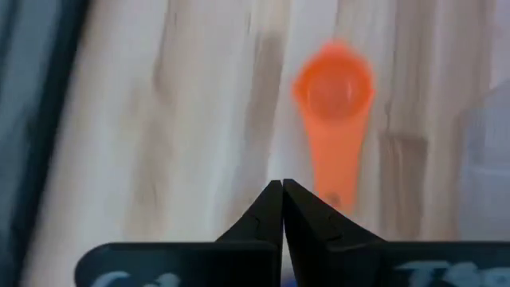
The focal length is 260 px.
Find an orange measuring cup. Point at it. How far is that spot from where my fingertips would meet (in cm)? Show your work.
Where the fingertips would meet: pixel (281, 191), depth ≈ 11.0 cm
Orange measuring cup: pixel (333, 88), depth ≈ 23.5 cm
Forward = object depth − fingertip depth = 23.5 − 11.0 = 12.5 cm
Right of the fingertips ≈ 5.9 cm
Down from the fingertips ≈ -7.2 cm
Total distance = √(forward² + right² + down²) = √(12.5² + 5.9² + (-7.2)²) = 15.6 cm
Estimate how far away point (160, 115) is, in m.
0.260
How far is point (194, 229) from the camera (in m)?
0.241
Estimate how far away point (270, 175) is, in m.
0.237
